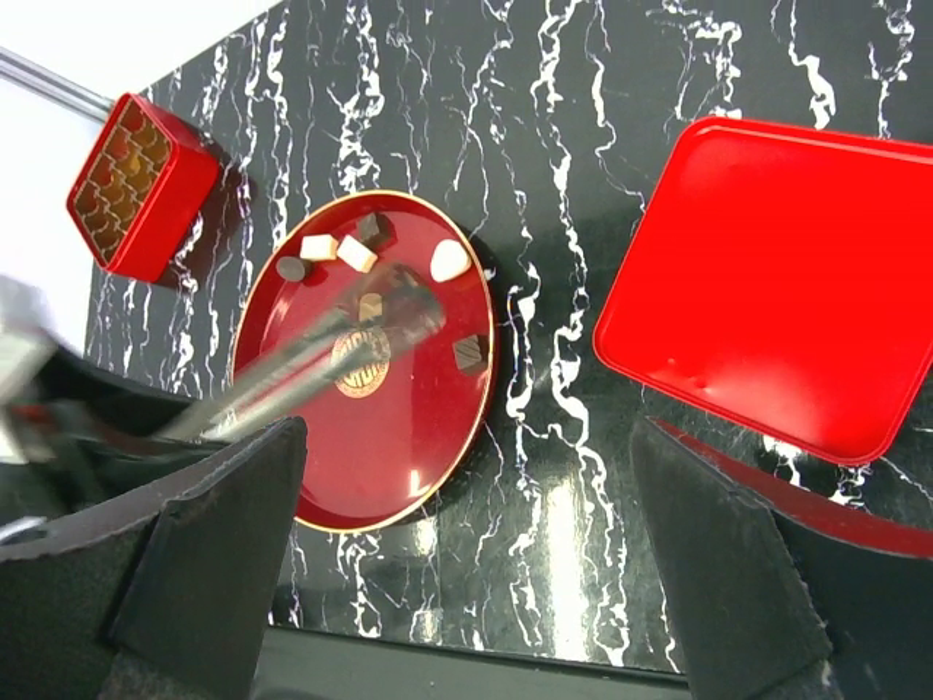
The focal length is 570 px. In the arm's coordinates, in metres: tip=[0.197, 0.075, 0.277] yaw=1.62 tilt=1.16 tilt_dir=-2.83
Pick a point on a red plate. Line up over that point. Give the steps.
Red plate: pixel (768, 298)
Spot straight below the gripper: (680, 460)
Offset right in the image ≈ 0.063 m
Offset up in the image ≈ 0.099 m
Image right, in the arm's axes = (cos(yaw), sin(yaw)) = (cos(1.62), sin(1.62)) = (-0.049, 0.999)
Image up, in the arm's axes = (-sin(yaw), cos(yaw)) = (-0.999, -0.049)
Move = offset right × image right + offset up × image up = 0.063 × (-0.049, 0.999) + 0.099 × (-0.999, -0.049) = (-0.102, 0.058) m
Target = tip + move = (0.197, 0.075) + (-0.102, 0.058) = (0.095, 0.133) m
Length of the move = √((-0.102)² + 0.058²) = 0.117 m
Lined up to begin with (within 0.02 m)? 0.117 ≥ 0.02, so no
